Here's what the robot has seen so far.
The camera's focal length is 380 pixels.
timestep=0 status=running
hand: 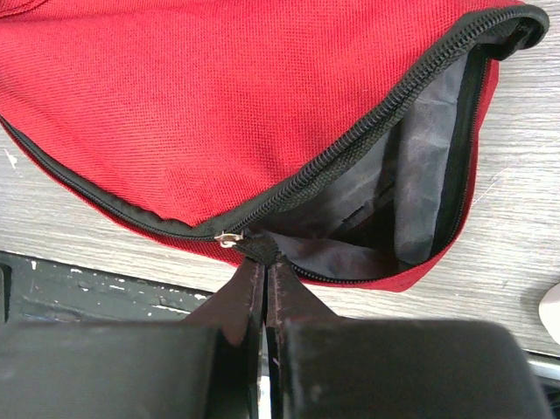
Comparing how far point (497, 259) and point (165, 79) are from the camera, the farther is point (497, 259).
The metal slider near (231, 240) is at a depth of 14.2 centimeters.
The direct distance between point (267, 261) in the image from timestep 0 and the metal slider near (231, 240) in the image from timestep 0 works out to 2.0 centimeters.
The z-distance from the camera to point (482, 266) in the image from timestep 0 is 25.5 centimeters.
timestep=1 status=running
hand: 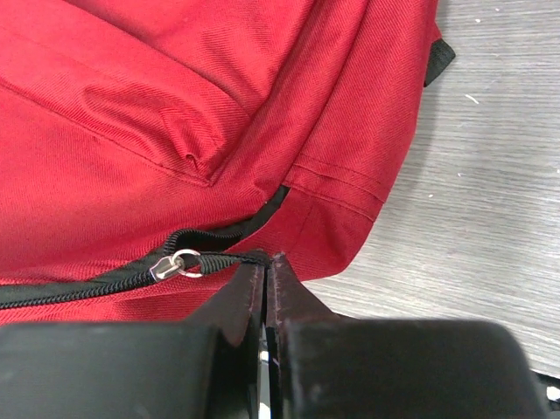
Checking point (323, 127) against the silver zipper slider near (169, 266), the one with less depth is the silver zipper slider near (169, 266).
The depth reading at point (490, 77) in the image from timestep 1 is 25.2 centimeters.
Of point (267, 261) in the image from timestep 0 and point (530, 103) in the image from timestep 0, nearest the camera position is point (267, 261) in the image from timestep 0.
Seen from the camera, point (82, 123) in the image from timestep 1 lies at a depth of 21.5 centimeters.
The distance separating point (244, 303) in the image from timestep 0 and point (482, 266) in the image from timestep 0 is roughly 21.9 centimeters.
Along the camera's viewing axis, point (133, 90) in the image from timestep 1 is 20.7 centimeters out.
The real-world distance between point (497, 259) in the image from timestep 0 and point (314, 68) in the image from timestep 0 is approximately 19.5 centimeters.
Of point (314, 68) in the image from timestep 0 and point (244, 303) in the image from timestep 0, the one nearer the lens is point (244, 303) in the image from timestep 0.
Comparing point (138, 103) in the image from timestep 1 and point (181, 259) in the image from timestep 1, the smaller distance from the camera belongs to point (181, 259) in the image from timestep 1.
